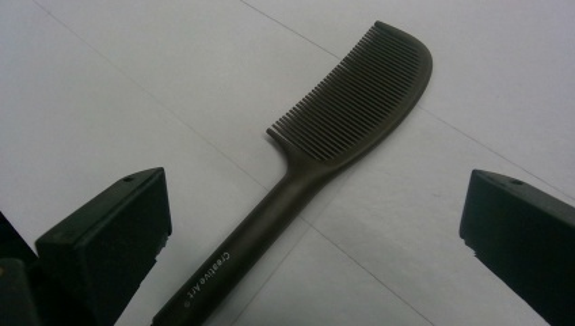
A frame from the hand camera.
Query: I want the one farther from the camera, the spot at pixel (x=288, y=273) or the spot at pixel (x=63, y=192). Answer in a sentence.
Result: Depth comparison of the spot at pixel (x=288, y=273) and the spot at pixel (x=63, y=192): the farther is the spot at pixel (x=63, y=192).
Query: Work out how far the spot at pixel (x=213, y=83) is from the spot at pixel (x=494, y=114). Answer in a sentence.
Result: As the crow flies, the spot at pixel (x=213, y=83) to the spot at pixel (x=494, y=114) is 16.7 cm.
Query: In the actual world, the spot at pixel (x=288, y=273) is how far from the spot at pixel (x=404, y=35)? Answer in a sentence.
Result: As the crow flies, the spot at pixel (x=288, y=273) to the spot at pixel (x=404, y=35) is 15.9 cm.
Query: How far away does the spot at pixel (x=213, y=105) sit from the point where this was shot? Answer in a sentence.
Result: Measured from the camera, the spot at pixel (x=213, y=105) is 18.3 cm away.
